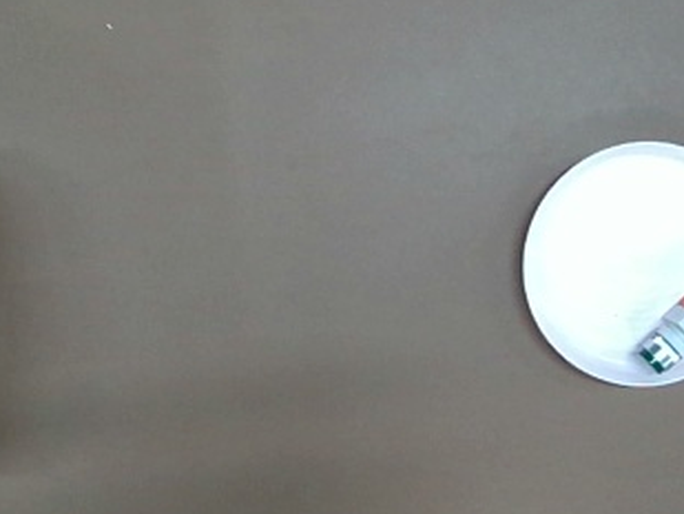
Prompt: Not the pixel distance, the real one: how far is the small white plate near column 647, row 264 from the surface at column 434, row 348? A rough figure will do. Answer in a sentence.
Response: They're about 17 cm apart.

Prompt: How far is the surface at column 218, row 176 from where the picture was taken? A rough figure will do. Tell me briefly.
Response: 67 cm, roughly.

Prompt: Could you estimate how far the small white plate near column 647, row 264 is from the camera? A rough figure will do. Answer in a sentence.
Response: I'd estimate 65 cm.

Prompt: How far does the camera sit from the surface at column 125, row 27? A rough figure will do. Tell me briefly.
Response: About 66 cm from the camera.

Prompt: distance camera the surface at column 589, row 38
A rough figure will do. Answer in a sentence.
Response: It's roughly 65 cm from the lens.

